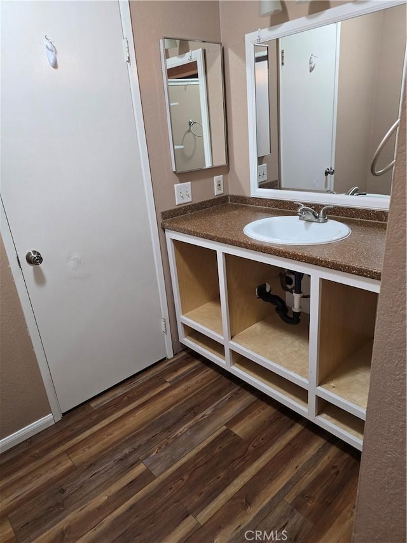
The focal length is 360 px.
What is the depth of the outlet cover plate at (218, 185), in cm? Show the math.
Opposite edges: (218, 175), (219, 195)
Real size ≈ 12.7 cm
Size in the image = sqrt((219 - 218)^2 + (195 - 175)^2) = 20 px
Depth = focal length * real size / size in the image = 360 * 12.7 / 20 = 228.6 cm
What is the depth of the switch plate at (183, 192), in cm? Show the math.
Opposite edges: (182, 183), (184, 204)
Real size ≈ 12.6 cm
Size in the image = sqrt((184 - 182)^2 + (204 - 183)^2) = 21 px
Depth = focal length * real size / size in the image = 360 * 12.6 / 21 = 216.0 cm
